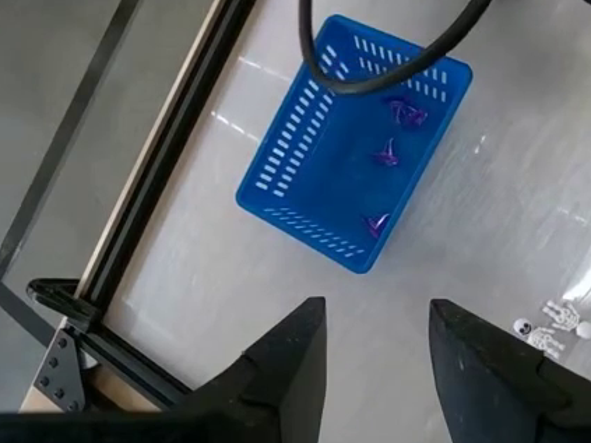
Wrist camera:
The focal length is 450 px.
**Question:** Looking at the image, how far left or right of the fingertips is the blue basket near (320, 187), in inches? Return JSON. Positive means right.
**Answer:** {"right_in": -1.0}

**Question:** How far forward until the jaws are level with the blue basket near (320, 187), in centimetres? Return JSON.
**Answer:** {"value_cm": 26.2}

